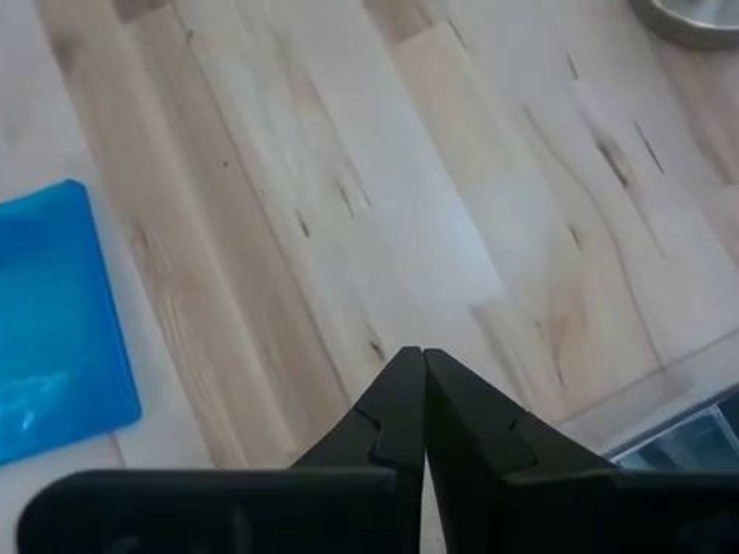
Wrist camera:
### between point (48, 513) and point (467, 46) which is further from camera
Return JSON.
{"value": "point (467, 46)"}

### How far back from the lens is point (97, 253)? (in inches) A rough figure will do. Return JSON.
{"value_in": 11}

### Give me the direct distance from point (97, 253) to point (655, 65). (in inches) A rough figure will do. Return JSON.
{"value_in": 13}

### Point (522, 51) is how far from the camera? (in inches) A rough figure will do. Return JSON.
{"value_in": 11}

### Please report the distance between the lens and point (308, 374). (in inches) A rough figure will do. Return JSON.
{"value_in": 10}

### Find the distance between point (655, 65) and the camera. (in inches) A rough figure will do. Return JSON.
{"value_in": 10}

